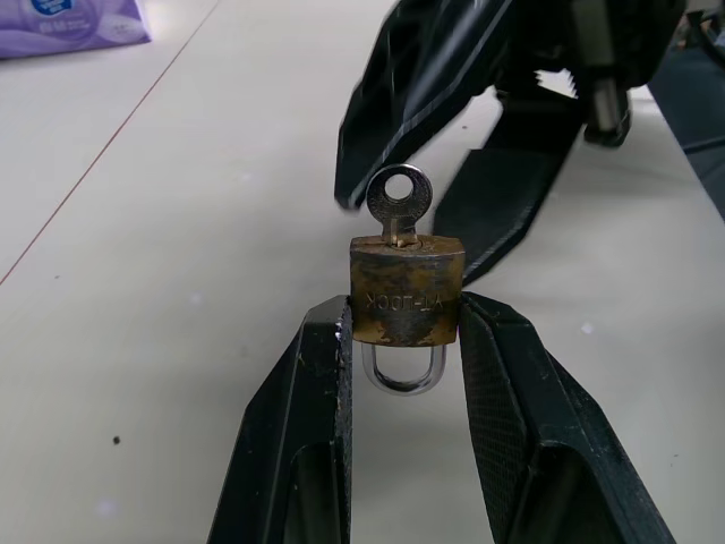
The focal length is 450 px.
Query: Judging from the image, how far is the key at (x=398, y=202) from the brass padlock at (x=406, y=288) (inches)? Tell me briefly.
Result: They're about 0.7 inches apart.
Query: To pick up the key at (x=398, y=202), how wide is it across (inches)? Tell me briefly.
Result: About 0.5 inches.
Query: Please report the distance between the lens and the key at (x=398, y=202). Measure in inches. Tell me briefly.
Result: The camera is 3.7 inches from the key at (x=398, y=202).
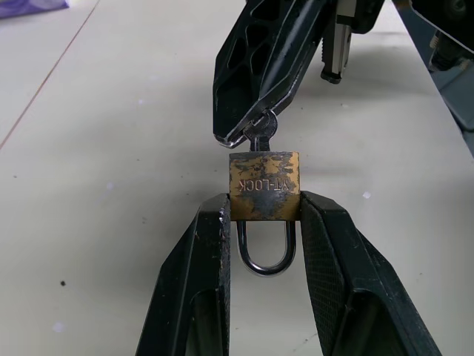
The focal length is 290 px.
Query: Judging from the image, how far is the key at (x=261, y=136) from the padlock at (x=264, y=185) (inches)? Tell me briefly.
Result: They're about 0.8 inches apart.
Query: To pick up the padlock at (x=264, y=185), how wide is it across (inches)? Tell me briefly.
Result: About 0.9 inches.
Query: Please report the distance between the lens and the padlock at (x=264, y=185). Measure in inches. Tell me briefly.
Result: The camera is 3.7 inches from the padlock at (x=264, y=185).
